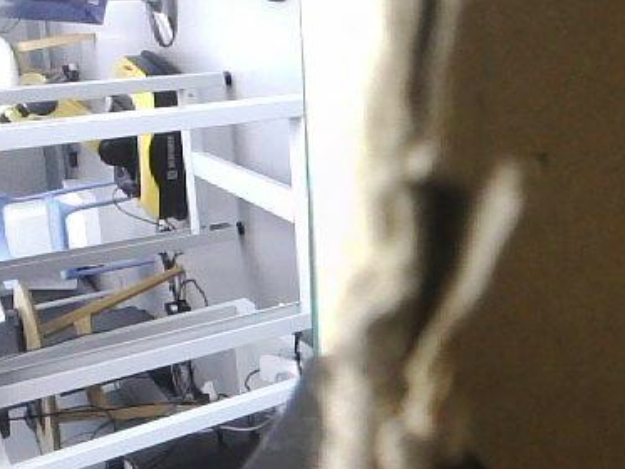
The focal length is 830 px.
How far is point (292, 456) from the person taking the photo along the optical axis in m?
0.09

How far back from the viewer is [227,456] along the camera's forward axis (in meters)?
2.96

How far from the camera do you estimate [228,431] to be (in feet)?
9.78

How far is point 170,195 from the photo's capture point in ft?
15.28

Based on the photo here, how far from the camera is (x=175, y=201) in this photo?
465.7 cm

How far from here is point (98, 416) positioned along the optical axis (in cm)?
367.9

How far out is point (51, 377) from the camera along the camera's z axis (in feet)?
8.46

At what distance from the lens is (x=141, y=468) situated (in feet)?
9.21
